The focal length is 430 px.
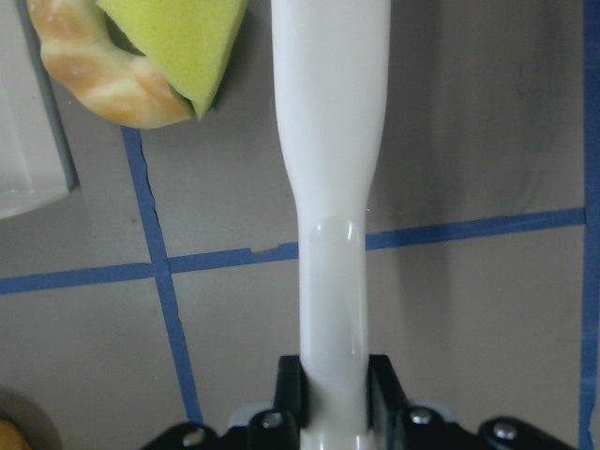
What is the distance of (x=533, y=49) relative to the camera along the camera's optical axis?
217 mm

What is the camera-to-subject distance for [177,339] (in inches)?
10.42

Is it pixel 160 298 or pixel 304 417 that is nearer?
pixel 304 417

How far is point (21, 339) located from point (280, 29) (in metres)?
0.255

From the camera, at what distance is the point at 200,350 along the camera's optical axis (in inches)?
10.47

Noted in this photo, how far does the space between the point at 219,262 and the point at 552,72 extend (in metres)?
0.204

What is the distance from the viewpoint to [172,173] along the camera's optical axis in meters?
0.240

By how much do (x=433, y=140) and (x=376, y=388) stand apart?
14.2 cm

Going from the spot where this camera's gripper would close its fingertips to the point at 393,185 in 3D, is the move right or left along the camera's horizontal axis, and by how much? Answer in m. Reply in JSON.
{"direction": "right", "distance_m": 0.037}

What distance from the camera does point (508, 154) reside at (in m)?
0.230

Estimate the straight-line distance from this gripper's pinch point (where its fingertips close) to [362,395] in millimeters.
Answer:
27

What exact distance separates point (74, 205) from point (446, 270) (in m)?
0.215

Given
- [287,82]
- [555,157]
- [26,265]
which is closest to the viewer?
[287,82]

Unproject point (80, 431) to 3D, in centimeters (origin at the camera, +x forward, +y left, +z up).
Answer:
(28.4, 14.9, -13.8)

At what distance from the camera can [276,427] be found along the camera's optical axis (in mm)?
109

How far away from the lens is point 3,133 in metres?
0.236

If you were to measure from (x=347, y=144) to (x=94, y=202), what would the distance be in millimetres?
176

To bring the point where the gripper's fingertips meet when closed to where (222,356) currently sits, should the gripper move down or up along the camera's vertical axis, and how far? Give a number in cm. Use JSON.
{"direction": "down", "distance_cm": 2.3}

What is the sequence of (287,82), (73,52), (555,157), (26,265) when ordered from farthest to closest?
1. (26,265)
2. (555,157)
3. (73,52)
4. (287,82)

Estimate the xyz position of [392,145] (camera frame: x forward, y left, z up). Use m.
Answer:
(0.231, -0.046, 0.041)

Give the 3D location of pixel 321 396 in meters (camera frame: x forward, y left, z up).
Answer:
(0.131, -0.005, -0.053)

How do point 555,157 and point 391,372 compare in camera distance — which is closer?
point 391,372

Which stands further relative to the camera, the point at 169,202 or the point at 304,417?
the point at 169,202

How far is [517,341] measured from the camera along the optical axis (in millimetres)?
257

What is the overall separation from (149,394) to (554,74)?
0.297 metres

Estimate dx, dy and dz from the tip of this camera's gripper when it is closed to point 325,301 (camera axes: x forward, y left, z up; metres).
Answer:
(-0.029, 0.005, 0.036)

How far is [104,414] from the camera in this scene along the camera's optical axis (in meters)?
0.280
